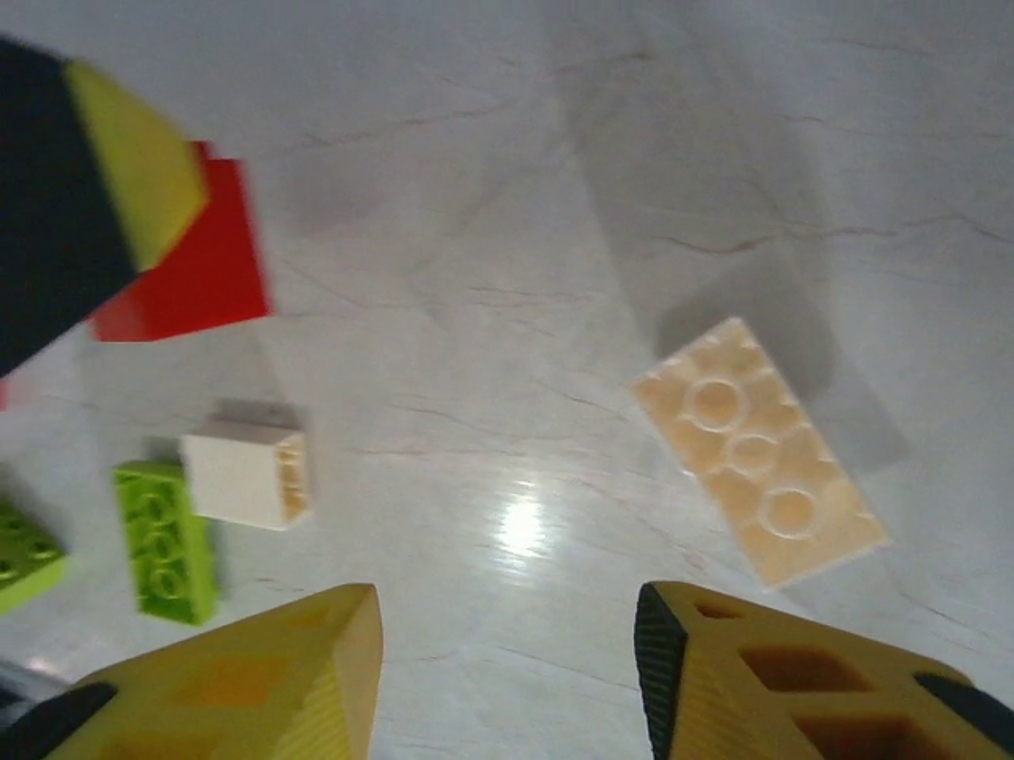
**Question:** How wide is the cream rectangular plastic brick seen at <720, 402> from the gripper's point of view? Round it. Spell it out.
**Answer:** Three centimetres.

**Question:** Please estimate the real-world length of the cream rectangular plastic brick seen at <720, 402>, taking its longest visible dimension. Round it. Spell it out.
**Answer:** Six centimetres.

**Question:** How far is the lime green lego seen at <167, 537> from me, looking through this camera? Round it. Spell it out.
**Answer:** Twenty-three centimetres.

